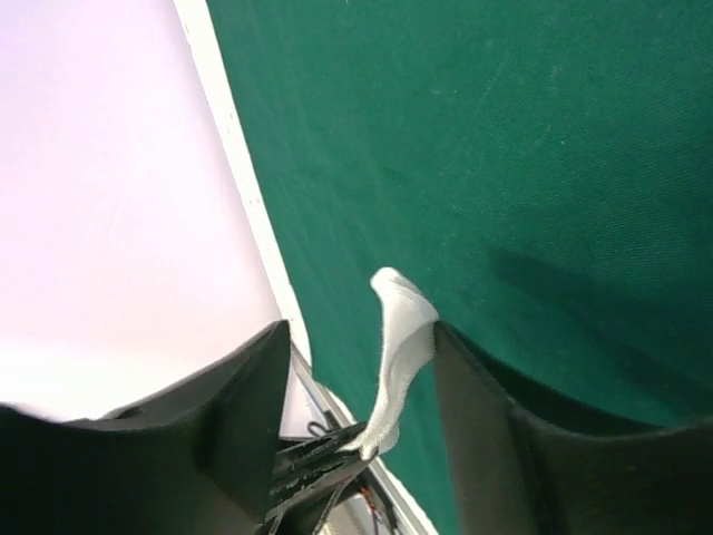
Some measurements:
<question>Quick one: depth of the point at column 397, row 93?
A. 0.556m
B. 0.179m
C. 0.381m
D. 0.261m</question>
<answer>B. 0.179m</answer>
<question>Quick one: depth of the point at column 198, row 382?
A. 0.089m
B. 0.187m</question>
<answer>A. 0.089m</answer>
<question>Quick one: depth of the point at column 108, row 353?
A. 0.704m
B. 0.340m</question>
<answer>A. 0.704m</answer>
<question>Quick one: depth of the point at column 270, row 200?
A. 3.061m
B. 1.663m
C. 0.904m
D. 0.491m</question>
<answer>D. 0.491m</answer>
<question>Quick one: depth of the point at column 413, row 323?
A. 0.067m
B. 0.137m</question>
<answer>B. 0.137m</answer>
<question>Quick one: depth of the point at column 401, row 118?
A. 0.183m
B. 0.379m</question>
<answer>A. 0.183m</answer>
